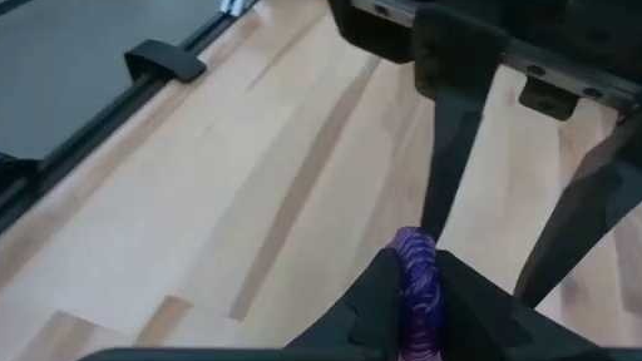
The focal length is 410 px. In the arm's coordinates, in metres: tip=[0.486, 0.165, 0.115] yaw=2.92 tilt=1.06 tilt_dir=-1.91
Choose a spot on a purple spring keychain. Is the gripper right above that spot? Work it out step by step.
Purple spring keychain: at (418, 303)
Where the gripper would land: (416, 263)
Gap right in the picture ≈ -0.004 m
Gap up in the picture ≈ -0.017 m
Picture right, in the arm's axes = (cos(yaw), sin(yaw)) = (cos(2.92), sin(2.92)) = (-0.976, 0.220)
Picture up, in the arm's axes = (-sin(yaw), cos(yaw)) = (-0.220, -0.976)
Move = gap right × picture right + gap up × picture up = -0.004 × (-0.976, 0.220) + (-0.017) × (-0.220, -0.976) = (0.008, 0.016) m
Target = tip + move = (0.486, 0.165) + (0.008, 0.016) = (0.494, 0.181) m
Length of the move = √(0.008² + 0.016²) = 0.018 m
Lined up (within 0.02 m)? 0.018 < 0.02, so yes
